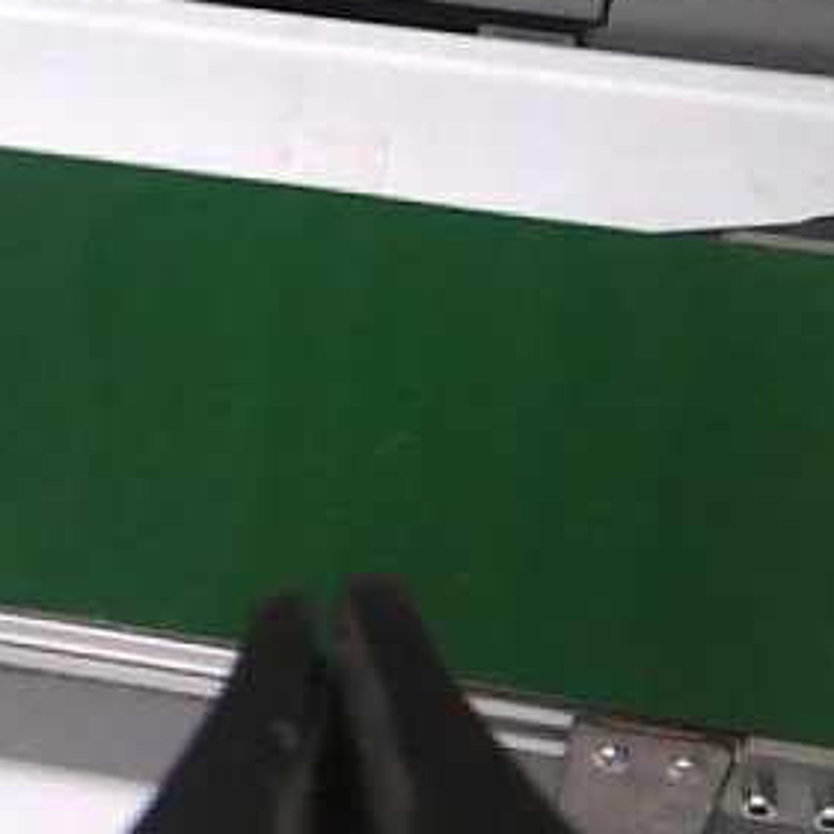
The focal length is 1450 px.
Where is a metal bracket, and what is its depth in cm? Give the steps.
Location: (639, 787)
Opposite edges: (559, 786), (710, 818)
Apparent size = sqrt((710 - 559)^2 + (818 - 786)^2) = 154 px
Physical size ≈ 3.3 cm
Distance from the camera = focal length * physical size / apparent size = 1450 * 3.3 / 154 = 31.1 cm
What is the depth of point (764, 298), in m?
0.39
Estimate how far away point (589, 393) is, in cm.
36.6
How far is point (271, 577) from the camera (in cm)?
32.9
